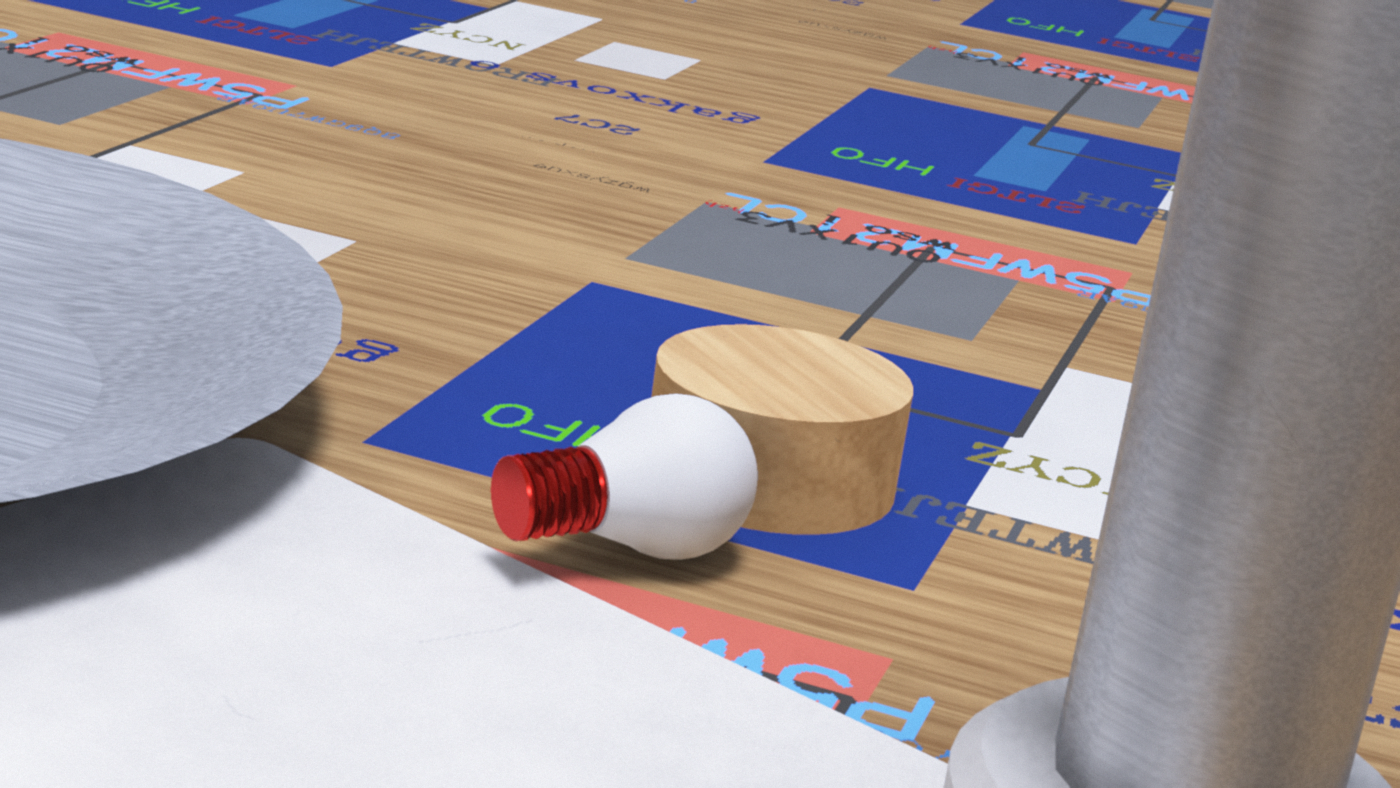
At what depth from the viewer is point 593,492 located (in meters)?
0.428

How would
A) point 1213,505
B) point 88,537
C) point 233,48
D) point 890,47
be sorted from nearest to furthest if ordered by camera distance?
1. point 1213,505
2. point 88,537
3. point 233,48
4. point 890,47

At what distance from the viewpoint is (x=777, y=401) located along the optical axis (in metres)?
0.468

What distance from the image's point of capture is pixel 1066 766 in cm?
31.8

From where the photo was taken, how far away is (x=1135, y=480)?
300 mm

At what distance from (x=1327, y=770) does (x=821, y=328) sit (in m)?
0.299

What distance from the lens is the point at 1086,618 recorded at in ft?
1.033

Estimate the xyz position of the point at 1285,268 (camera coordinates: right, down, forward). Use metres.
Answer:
(0.072, -0.015, 0.277)

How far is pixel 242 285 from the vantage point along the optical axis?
511 mm

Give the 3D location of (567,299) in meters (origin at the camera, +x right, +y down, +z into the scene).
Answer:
(-0.034, -0.025, 0.587)

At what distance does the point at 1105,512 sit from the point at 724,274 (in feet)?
1.037

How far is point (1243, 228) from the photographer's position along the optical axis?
0.917 ft

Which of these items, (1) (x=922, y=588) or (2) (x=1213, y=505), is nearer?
(2) (x=1213, y=505)

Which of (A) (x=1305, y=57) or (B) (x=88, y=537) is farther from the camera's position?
(B) (x=88, y=537)

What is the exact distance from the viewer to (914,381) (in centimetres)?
56.3

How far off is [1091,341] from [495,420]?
18.5 cm

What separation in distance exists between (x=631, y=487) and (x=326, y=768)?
0.093 m
